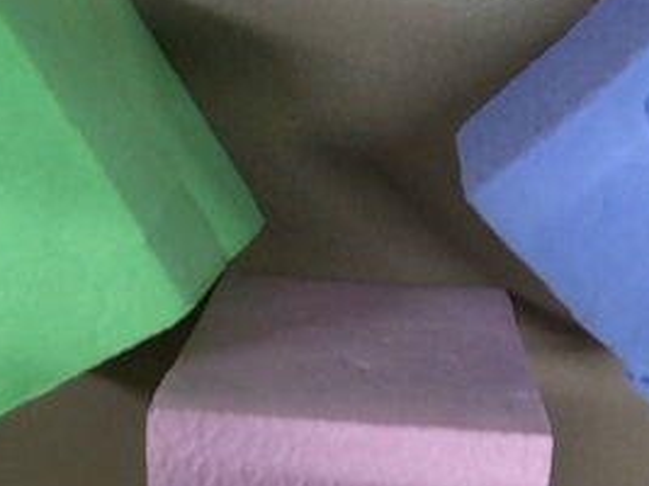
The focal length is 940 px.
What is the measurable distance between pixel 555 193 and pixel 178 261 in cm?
5.6

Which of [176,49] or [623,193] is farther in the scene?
[176,49]

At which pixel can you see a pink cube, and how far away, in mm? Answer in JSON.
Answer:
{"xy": [346, 484], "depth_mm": 137}

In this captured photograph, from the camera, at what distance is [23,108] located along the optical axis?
0.132m

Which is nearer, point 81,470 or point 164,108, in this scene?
point 164,108

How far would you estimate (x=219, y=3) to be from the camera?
0.596ft

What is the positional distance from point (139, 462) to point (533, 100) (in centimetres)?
12.0

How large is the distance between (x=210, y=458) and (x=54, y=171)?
0.046 m

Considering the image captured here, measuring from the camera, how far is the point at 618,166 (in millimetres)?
125

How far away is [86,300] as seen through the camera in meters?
0.138

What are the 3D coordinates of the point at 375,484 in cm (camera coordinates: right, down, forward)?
(0.7, 3.5, 13.6)

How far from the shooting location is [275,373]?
151 millimetres

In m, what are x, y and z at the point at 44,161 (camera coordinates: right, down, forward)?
(-0.039, -0.011, 0.133)

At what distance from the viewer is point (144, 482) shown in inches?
8.34

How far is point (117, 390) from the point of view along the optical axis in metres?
0.206

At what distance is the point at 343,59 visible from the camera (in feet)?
0.597

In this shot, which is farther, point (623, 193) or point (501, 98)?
point (501, 98)

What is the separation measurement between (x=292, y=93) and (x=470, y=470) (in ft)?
0.277
